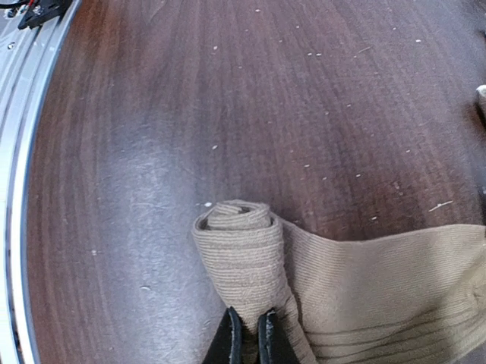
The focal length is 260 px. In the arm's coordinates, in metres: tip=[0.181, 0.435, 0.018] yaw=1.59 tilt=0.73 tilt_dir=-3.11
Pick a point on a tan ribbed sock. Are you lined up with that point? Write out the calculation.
Tan ribbed sock: pixel (399, 299)
Where the gripper would land, going straight down: (250, 318)
Offset right in the picture ~ 0.069 m
Offset up in the picture ~ 0.000 m
Picture right, in the arm's axes = (cos(yaw), sin(yaw)) = (cos(1.59), sin(1.59)) = (-0.019, 1.000)
Picture up, in the arm's axes = (-sin(yaw), cos(yaw)) = (-1.000, -0.019)
Move = offset right * picture right + offset up * picture up = 0.069 * (-0.019, 1.000) + 0.000 * (-1.000, -0.019) = (-0.001, 0.069) m
New position = tip + move = (0.181, 0.435) + (-0.001, 0.069) = (0.180, 0.504) m
Length of the move = sqrt((-0.001)**2 + 0.069**2) = 0.069 m
Lined up (within 0.02 m)? 0.069 >= 0.02, so no
